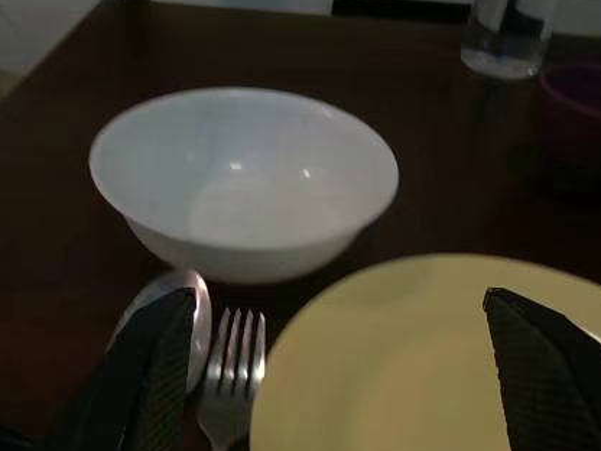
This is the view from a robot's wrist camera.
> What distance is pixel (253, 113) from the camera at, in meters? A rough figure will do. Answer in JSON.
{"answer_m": 0.34}
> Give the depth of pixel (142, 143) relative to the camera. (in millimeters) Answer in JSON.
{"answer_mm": 304}
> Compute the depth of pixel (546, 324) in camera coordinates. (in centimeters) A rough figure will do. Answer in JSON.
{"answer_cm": 9}
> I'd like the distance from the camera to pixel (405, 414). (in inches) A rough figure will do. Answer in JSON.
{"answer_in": 9}
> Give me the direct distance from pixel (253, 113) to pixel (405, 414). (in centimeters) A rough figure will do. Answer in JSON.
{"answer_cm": 19}
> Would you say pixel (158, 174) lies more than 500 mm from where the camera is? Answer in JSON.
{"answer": false}
